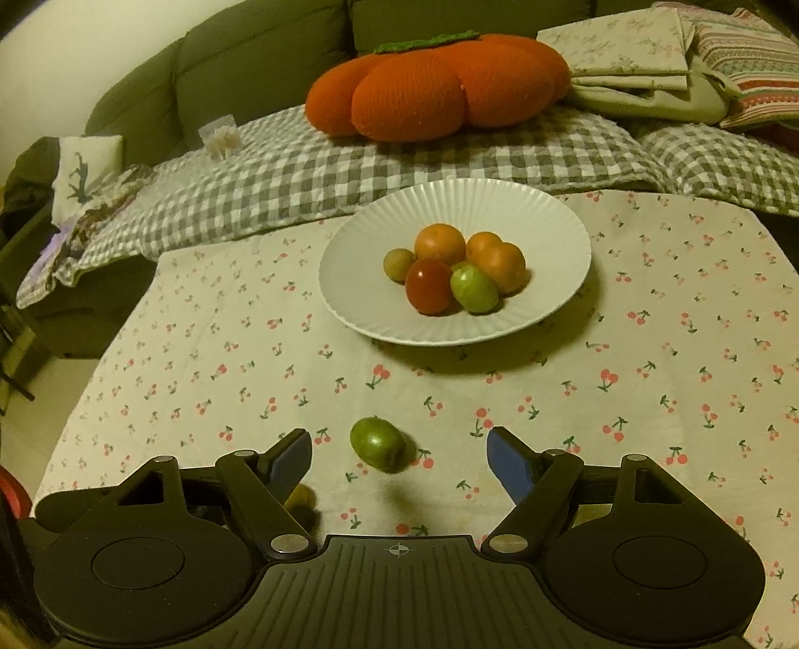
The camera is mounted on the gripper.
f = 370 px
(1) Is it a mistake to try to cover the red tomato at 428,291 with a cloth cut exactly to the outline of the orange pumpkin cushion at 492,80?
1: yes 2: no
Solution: 2
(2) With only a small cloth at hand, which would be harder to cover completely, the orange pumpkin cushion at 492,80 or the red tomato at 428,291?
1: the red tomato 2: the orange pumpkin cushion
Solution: 2
